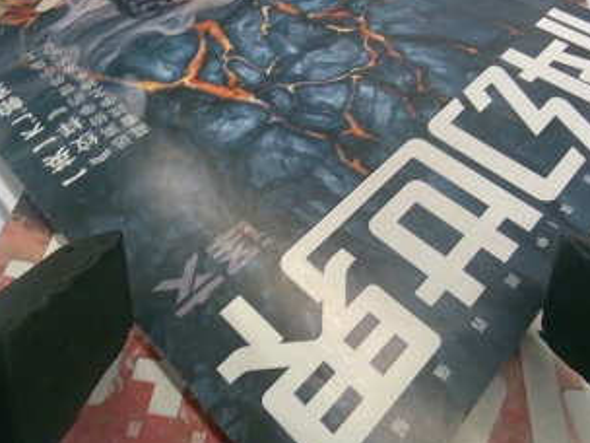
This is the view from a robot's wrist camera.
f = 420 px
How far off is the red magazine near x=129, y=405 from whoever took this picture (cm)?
Approximately 9 centimeters.
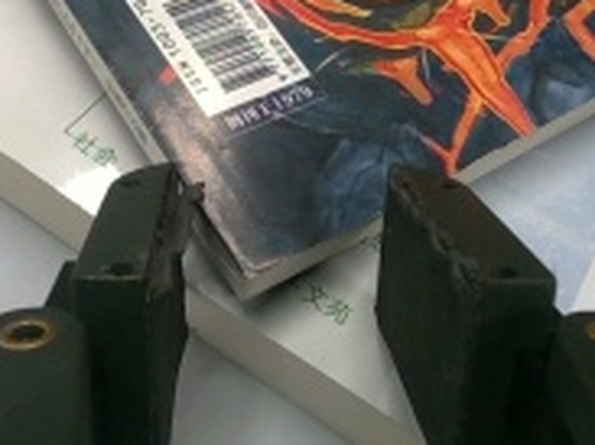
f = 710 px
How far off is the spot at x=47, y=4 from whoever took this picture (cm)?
Approximately 13 centimeters.
